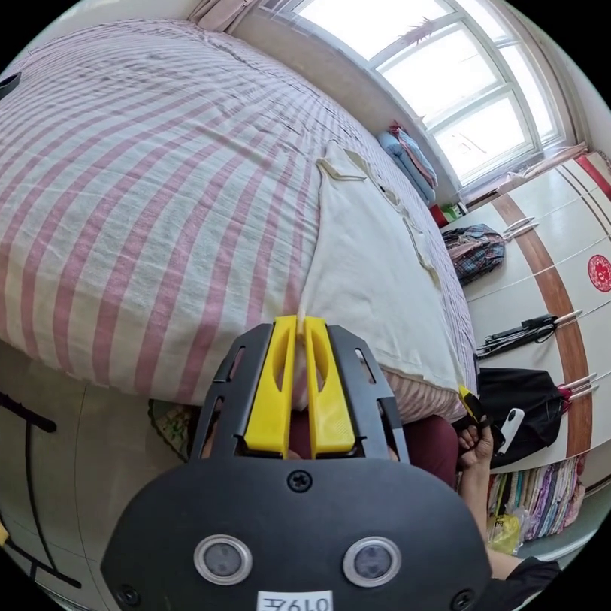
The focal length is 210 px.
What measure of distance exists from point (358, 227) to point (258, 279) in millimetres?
323

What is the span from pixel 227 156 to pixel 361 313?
0.33 meters

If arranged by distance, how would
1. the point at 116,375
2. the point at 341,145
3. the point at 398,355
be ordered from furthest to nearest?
the point at 341,145, the point at 398,355, the point at 116,375

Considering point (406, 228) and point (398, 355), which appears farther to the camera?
point (406, 228)

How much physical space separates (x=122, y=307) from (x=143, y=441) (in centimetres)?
71.0

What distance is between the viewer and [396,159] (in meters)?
1.64

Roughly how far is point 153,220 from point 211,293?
0.310 ft

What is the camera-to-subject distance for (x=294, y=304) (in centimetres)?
25.3

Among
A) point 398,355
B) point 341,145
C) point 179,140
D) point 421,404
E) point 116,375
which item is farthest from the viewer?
point 341,145

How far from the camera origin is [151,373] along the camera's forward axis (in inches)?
6.26

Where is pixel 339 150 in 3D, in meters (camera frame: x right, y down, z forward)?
(0.124, -0.536, 0.621)

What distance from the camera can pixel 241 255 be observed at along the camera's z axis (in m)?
0.23

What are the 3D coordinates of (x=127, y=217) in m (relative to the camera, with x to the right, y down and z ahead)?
(-0.163, -0.085, 0.143)

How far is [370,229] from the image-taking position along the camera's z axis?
0.50 meters

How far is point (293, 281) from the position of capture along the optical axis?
0.26 metres

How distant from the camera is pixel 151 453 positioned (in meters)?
0.49

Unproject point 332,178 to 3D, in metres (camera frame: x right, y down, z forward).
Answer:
(0.074, -0.331, 0.498)

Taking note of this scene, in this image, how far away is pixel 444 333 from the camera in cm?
64.4

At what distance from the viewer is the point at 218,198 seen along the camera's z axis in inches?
9.00

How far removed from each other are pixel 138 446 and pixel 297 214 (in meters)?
0.85

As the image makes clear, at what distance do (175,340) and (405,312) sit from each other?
1.458 feet

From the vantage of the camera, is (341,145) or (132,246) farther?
(341,145)

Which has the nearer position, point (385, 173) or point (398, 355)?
point (398, 355)
